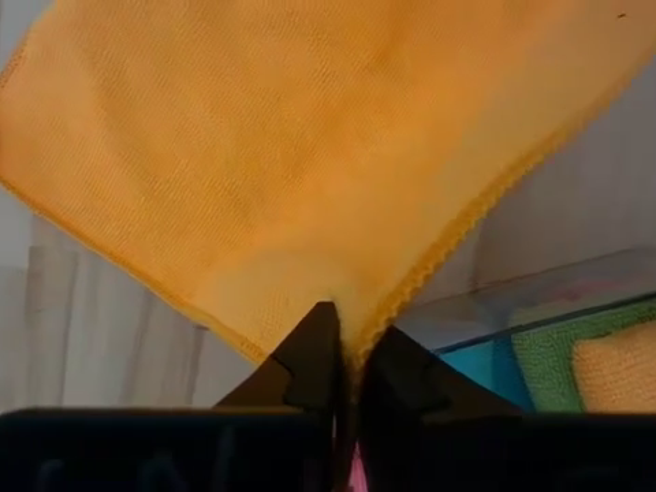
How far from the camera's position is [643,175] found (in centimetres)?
23.4

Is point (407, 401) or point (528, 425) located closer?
point (528, 425)

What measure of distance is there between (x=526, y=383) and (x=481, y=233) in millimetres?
79

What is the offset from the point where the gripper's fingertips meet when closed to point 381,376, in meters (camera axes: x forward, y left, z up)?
(-0.036, -0.004, -0.002)

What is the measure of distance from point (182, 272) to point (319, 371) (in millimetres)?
164

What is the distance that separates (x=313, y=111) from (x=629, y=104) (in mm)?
161

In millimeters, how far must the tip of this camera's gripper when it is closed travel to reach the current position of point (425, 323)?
120

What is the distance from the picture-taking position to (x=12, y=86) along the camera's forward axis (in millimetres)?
203

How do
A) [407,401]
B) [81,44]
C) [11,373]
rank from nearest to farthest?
[407,401], [81,44], [11,373]

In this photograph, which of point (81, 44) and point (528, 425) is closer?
point (528, 425)

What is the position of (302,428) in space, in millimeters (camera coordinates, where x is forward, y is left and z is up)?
(34, 2, -14)

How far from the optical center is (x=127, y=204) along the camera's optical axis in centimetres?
21.1

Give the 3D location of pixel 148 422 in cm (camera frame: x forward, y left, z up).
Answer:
(3.3, 1.4, -1.4)

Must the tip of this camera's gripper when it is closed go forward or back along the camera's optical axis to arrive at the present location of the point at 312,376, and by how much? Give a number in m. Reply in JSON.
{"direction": "back", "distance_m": 0.042}

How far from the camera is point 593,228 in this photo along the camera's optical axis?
236 millimetres

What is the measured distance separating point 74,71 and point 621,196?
0.279 m

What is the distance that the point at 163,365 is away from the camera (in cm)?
23.1

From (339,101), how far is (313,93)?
0.013 meters

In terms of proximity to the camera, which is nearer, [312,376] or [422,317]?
[312,376]

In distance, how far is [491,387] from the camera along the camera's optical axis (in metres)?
0.188

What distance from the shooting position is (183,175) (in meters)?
0.211

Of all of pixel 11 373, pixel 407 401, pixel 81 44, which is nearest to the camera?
pixel 407 401

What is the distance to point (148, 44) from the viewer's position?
0.203 m

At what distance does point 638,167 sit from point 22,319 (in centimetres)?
33.2

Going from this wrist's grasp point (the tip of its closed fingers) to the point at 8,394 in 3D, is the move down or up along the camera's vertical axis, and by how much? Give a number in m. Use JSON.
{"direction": "down", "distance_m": 0.060}

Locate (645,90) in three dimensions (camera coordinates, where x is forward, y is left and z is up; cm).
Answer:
(23.0, -16.0, 7.8)

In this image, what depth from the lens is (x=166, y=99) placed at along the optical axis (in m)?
0.207
